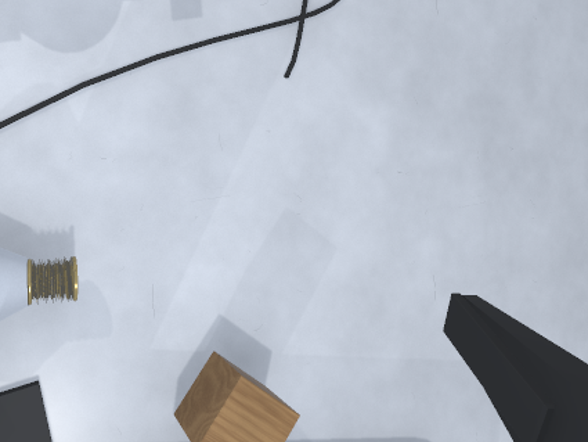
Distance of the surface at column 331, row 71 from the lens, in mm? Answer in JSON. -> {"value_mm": 362}
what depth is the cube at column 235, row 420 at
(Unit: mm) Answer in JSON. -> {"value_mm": 285}
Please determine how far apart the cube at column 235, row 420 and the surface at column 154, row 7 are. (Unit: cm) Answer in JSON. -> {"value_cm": 25.8}
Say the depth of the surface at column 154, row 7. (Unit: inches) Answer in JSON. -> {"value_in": 11.5}
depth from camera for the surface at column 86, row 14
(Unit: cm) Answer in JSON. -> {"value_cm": 27.1}
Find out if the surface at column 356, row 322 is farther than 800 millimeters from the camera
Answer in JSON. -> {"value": false}
